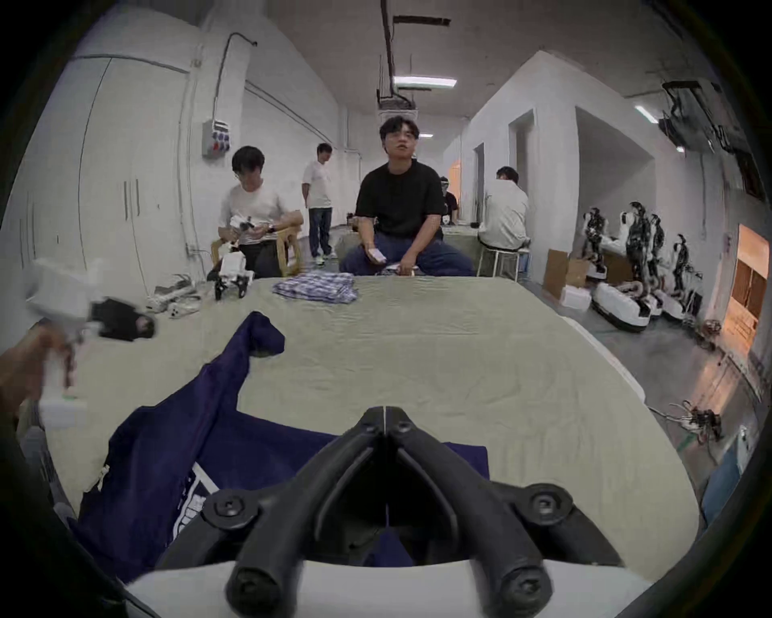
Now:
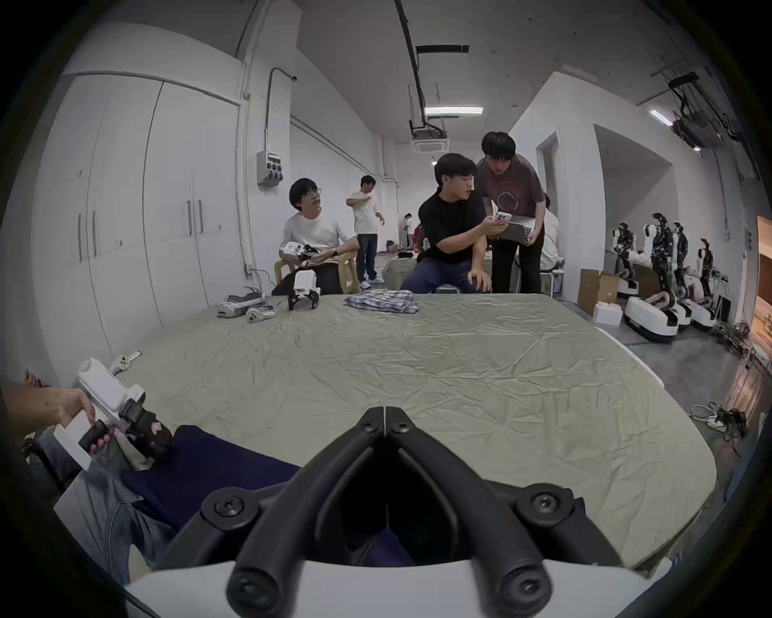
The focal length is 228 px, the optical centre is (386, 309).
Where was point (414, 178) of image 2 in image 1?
[378, 150]
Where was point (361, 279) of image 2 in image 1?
[314, 255]
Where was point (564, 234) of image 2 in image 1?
[533, 213]
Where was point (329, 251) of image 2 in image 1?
[264, 227]
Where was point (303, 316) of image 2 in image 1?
[229, 307]
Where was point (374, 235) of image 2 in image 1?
[329, 209]
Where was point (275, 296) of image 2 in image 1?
[208, 282]
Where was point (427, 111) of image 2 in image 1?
[397, 81]
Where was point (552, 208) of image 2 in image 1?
[522, 186]
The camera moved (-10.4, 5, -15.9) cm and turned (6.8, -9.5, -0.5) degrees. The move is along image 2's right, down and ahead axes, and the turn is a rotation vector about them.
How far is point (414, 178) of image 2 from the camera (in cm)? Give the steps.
Match in image 1: (378, 150)
Lens distortion: too large to triangulate
Depth by eye: about 843.7 cm
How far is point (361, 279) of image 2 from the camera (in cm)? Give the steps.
Match in image 1: (314, 255)
Lens distortion: small
Without the rotation = (314, 255) rotated by (-6.8, 9.5, 0.5) degrees = (355, 284)
Disparity in x = 355 - 361 = -6 px, too small to triangulate
Depth by eye: about 347.3 cm
